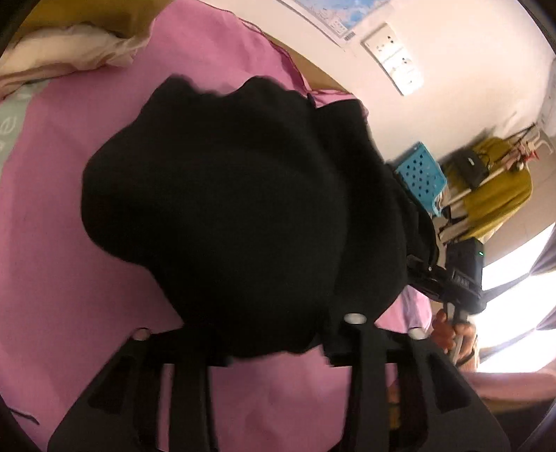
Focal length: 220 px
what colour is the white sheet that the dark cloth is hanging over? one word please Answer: pink
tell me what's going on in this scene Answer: a gripper is holding a crumpled black cloth above a pink-covered surface that looks like a bed. there's a pale wall with an outlet plate behind it, and a blue holed container off to the right. further right, another dark gripper-like device and some yellow fabric can be seen near a bright area.
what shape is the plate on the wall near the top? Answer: the wall plate is rectangular.
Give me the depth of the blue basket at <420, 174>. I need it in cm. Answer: 74.4
